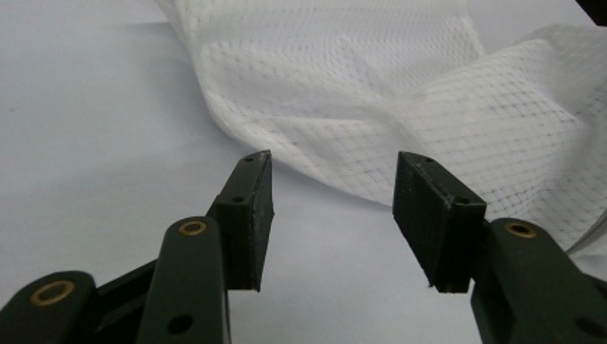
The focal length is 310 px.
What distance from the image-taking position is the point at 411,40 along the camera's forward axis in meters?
0.253

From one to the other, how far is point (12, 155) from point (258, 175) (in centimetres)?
10.8

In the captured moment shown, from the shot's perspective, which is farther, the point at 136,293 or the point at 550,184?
the point at 550,184

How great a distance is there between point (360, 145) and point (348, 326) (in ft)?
0.293

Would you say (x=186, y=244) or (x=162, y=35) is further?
(x=162, y=35)

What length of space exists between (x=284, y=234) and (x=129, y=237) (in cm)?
6.6

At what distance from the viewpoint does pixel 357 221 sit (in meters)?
0.167

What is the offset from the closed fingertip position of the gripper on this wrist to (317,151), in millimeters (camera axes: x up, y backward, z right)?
(13, -52, -3)

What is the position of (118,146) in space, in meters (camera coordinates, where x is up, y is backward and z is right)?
(0.011, -0.138, -0.083)

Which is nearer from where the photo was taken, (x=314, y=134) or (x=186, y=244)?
(x=186, y=244)

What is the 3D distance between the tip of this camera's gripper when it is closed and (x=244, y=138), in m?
0.061

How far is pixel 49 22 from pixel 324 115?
0.470 ft

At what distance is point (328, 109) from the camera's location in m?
0.183

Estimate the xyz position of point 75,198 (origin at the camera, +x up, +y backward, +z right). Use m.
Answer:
(-0.011, -0.124, -0.092)

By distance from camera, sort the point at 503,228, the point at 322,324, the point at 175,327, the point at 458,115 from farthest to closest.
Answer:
1. the point at 458,115
2. the point at 322,324
3. the point at 503,228
4. the point at 175,327

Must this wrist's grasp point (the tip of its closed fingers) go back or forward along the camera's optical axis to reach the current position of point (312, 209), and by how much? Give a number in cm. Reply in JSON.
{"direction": "forward", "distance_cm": 4.9}

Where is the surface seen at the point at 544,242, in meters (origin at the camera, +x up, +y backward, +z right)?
(-0.015, -0.066, 0.051)

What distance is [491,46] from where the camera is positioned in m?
0.306

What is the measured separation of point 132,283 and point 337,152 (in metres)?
0.117

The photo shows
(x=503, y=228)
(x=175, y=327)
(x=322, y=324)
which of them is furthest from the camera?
(x=322, y=324)

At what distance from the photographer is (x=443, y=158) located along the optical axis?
178 millimetres

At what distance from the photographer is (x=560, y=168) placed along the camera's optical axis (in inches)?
7.56

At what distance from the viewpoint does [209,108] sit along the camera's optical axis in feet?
0.517

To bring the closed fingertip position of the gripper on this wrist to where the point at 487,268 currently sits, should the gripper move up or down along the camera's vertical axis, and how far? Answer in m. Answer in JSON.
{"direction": "down", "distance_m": 0.020}

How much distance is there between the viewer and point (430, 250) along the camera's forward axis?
0.266ft

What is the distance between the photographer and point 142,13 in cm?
16.9

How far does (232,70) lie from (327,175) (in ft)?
0.248
